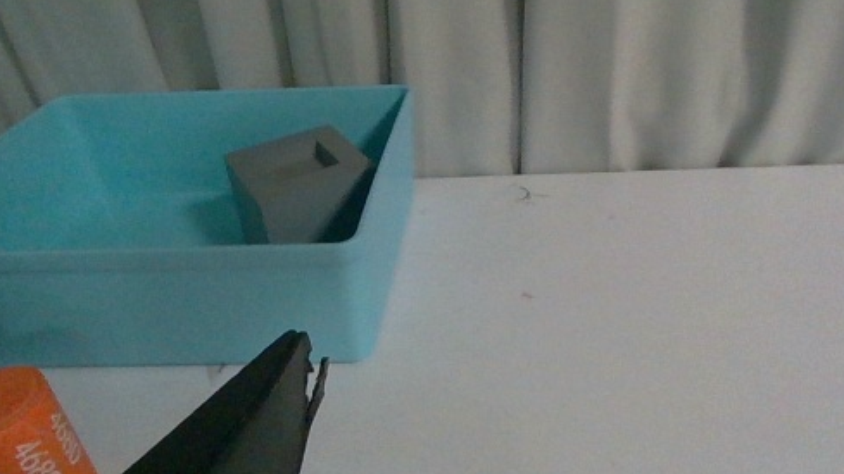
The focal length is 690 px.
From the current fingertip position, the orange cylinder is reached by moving 243mm left, 206mm down and 142mm forward.
